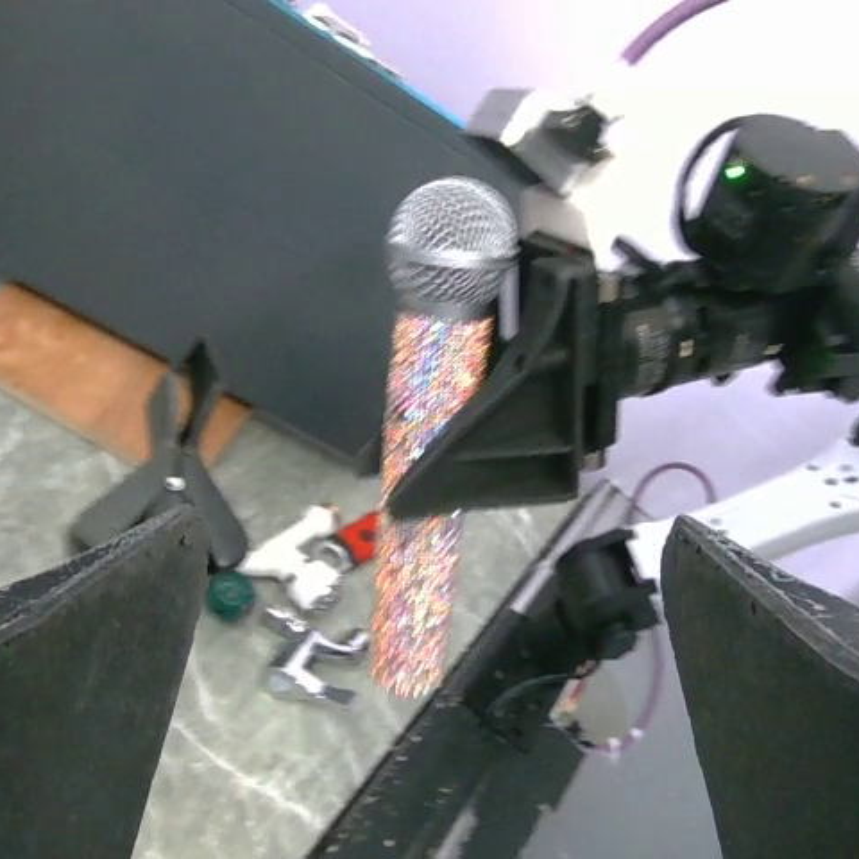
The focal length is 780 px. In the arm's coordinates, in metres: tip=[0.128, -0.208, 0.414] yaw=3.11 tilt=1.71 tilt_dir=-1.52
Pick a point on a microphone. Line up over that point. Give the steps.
Microphone: at (453, 233)
Going straight down, the gripper lands: below the picture
Error right in the picture ≈ 0.014 m
Error up in the picture ≈ 0.169 m
Picture right, in the arm's axes = (cos(yaw), sin(yaw)) = (cos(3.11), sin(3.11)) = (-1.000, 0.032)
Picture up, in the arm's axes = (-sin(yaw), cos(yaw)) = (-0.032, -1.000)
Move = error right × picture right + error up × picture up = 0.014 × (-1.000, 0.032) + 0.169 × (-0.032, -1.000) = (-0.019, -0.169) m
Goal = tip + move = (0.128, -0.208) + (-0.019, -0.169) = (0.109, -0.377) m
Distance to move = √((-0.019)² + (-0.169)²) = 0.170 m
Lined up before moving (within 0.02 m)? 0.170 ≥ 0.02, so no
